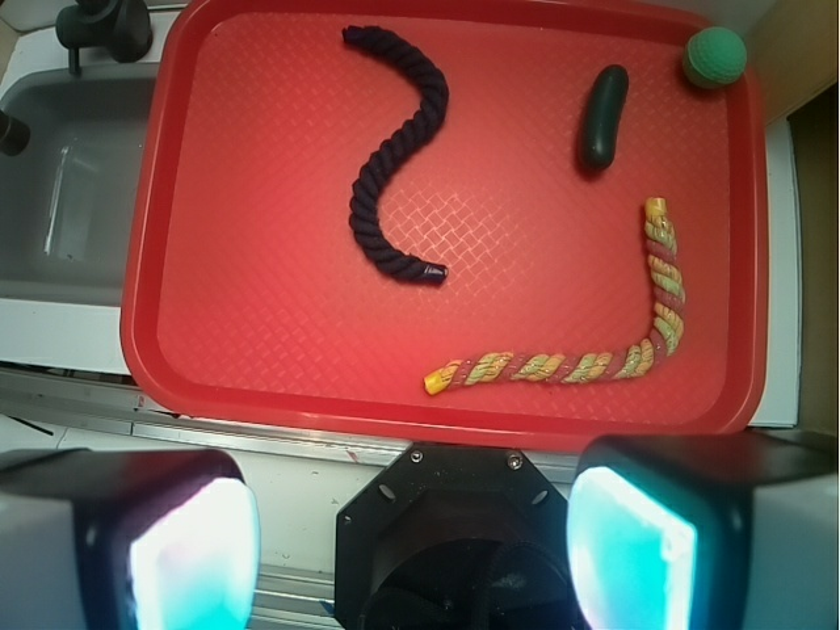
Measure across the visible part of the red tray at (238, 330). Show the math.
Actual size ≈ 41.0 cm
Opposite edges: (134, 225), (765, 225)
Size in pixels = 765 − 134 = 631 px
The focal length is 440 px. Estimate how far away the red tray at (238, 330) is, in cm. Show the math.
Depth = focal length × actual size / size in pixels = 440 × 41.0 / 631 = 28.6 cm
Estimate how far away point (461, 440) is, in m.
0.260
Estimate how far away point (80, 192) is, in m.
0.299
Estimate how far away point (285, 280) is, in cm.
28.1
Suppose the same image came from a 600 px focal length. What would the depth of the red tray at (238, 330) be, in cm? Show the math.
Depth = focal length × actual size / size in pixels = 600 × 41.0 / 631 = 39.0 cm
